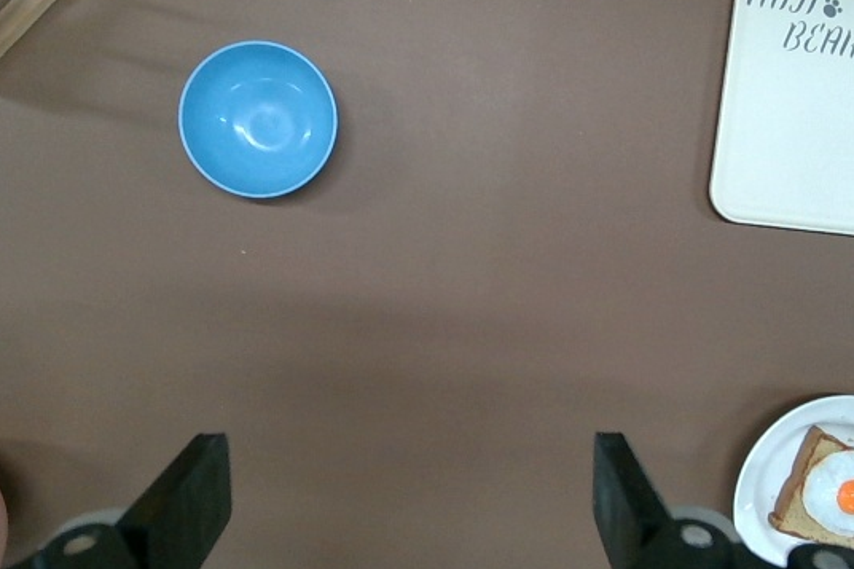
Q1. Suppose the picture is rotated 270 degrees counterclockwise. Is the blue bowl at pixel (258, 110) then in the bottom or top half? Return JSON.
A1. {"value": "top"}

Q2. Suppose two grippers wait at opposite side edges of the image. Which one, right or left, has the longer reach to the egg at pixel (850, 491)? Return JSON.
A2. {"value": "left"}

